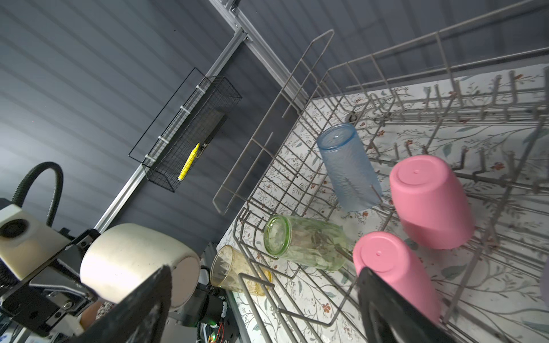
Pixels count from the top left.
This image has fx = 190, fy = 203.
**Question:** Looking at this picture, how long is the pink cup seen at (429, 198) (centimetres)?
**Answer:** 12.0cm

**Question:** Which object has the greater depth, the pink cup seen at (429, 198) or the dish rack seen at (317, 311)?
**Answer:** the dish rack

